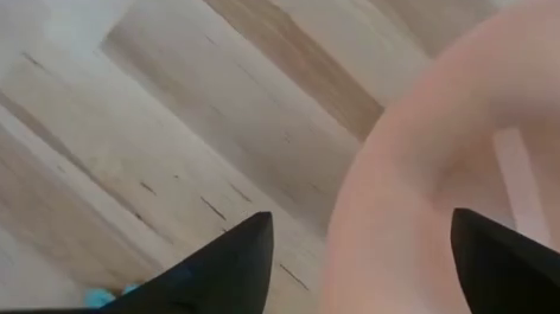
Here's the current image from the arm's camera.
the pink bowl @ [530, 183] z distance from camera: 152 millimetres
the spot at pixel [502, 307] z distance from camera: 73 millimetres
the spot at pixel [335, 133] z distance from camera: 161 millimetres
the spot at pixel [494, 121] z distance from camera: 151 millimetres
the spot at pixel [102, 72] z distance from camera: 170 millimetres
